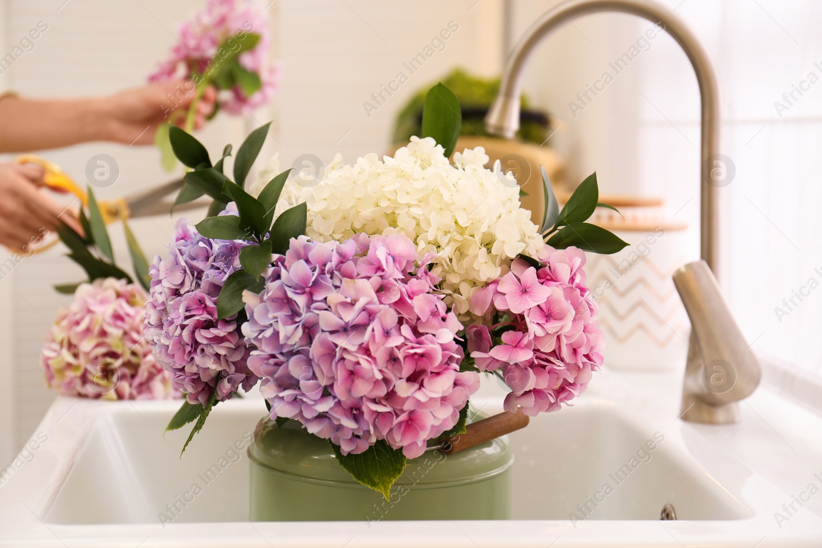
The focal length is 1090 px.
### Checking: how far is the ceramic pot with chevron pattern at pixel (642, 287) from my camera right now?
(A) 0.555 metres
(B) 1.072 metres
(B) 1.072 metres

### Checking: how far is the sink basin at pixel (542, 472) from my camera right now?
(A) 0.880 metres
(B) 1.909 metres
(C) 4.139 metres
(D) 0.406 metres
(A) 0.880 metres

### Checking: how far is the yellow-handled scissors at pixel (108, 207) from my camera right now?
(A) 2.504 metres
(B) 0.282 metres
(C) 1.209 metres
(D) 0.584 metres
(C) 1.209 metres

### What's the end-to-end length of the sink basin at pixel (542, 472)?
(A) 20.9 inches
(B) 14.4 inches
(A) 20.9 inches

